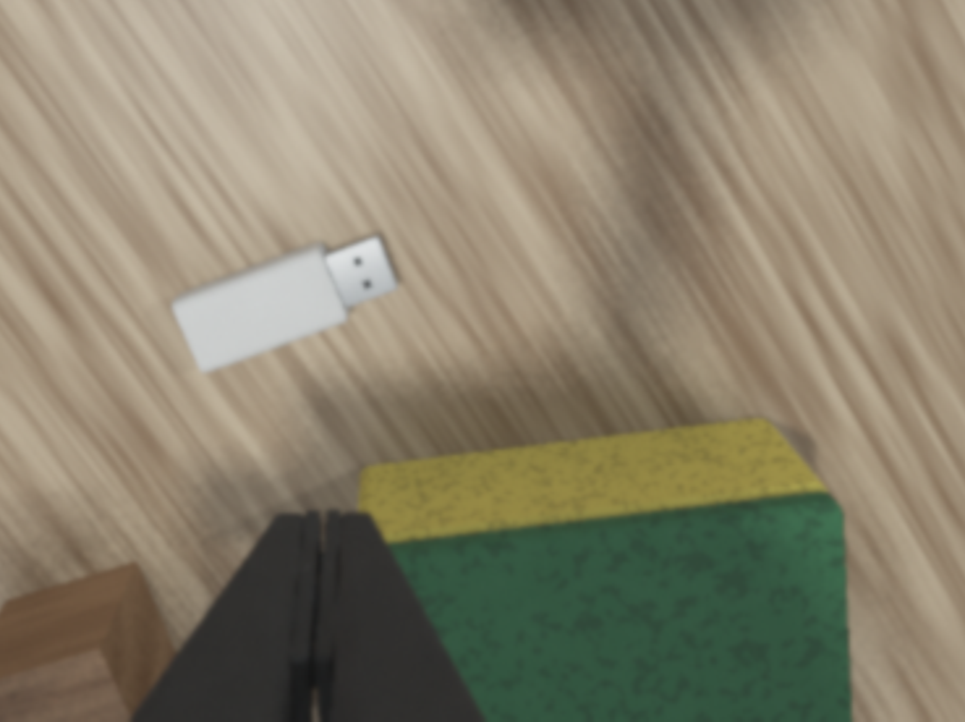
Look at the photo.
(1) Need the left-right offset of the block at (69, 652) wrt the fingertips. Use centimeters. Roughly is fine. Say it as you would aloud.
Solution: five centimetres left
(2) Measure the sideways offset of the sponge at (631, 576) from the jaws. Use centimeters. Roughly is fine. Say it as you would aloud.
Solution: six centimetres right
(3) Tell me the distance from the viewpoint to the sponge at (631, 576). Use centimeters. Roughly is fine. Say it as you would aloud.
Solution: twenty centimetres
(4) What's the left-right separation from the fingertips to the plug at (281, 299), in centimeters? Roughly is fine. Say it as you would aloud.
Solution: one centimetre left
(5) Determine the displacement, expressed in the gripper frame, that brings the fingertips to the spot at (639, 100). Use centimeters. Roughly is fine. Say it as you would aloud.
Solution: six centimetres right, then six centimetres up, then six centimetres forward
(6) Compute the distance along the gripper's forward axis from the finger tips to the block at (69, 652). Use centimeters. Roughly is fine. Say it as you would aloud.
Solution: three centimetres
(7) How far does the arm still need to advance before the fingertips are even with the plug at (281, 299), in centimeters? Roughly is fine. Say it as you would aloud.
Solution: six centimetres
